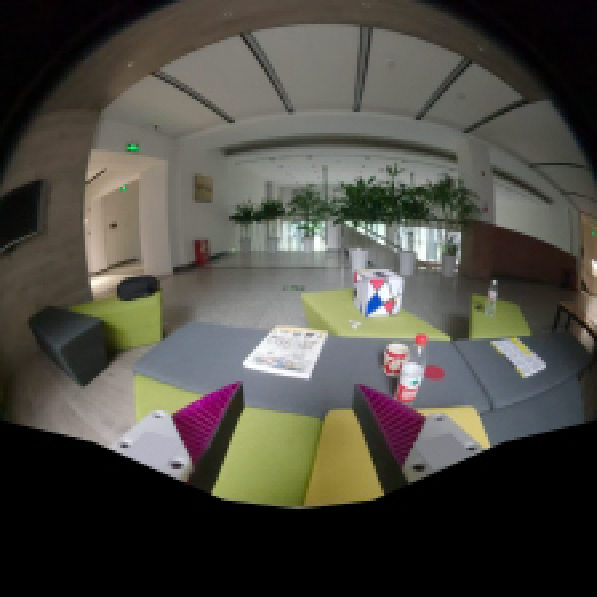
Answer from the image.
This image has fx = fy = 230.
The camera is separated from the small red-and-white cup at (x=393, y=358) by 694 mm.
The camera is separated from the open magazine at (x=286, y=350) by 889 mm.
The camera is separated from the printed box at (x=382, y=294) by 1149 mm.
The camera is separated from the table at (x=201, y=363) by 810 mm.
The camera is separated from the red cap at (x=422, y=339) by 507 mm.
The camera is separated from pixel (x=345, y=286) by 3221 mm.
